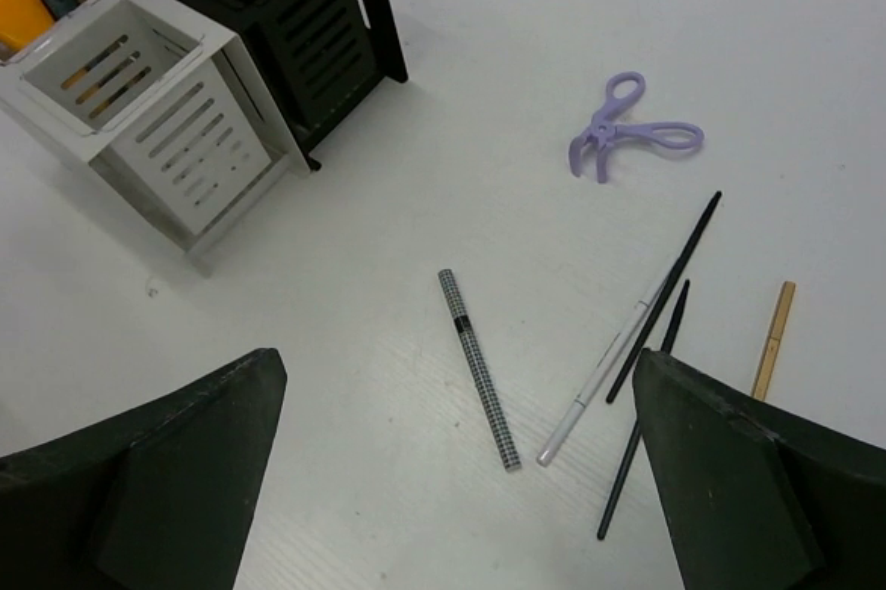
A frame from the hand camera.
(1) Which side of the gripper, from the camera's view, would a correct description put the orange tube on, right or left? Answer in JSON.
Solution: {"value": "left"}
(2) To tap the orange tube on the edge nearest to the gripper, which edge should the gripper aim for, right or left as seen by the camera? Answer in JSON.
Solution: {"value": "right"}
(3) Do you disagree or agree: the gripper isn't to the left of the white pencil at x=596, y=385 in the wrist camera image. Answer in JSON.
Solution: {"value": "disagree"}
(4) If a rail moved the gripper sideways until it reached the white pencil at x=596, y=385, would it carry the gripper left or right in the camera image? Answer in JSON.
Solution: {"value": "right"}
